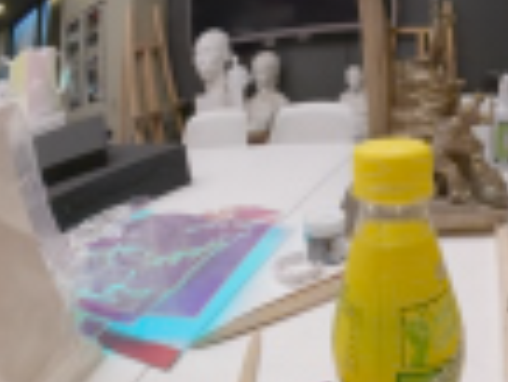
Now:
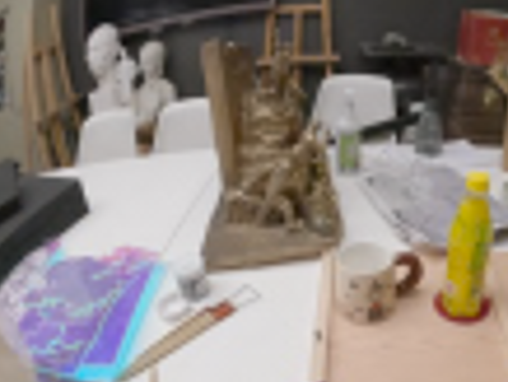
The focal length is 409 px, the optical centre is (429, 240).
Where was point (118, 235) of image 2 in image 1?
[226, 199]
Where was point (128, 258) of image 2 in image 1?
[238, 216]
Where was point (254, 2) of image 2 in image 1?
hidden
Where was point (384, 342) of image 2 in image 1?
out of view
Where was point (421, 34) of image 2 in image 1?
out of view
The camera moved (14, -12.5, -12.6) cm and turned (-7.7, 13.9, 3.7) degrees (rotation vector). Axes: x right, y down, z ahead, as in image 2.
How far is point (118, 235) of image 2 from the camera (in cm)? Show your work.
In image 1: (226, 199)
Lens distortion: too large to triangulate
Depth ≈ 74.6 cm
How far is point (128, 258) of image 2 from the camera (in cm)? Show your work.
In image 1: (238, 216)
Lens distortion: too large to triangulate
Depth ≈ 62.5 cm
